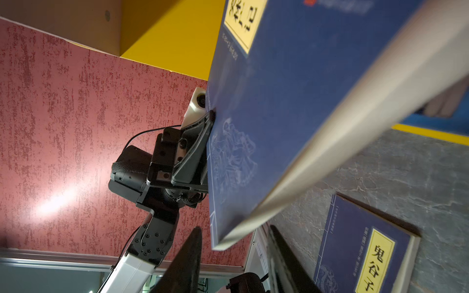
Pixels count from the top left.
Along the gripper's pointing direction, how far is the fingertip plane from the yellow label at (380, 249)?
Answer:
About 2.9 inches along the axis.
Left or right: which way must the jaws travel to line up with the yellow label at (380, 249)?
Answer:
Easy: right.
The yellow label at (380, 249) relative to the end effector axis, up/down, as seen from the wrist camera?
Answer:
5.2 inches down.
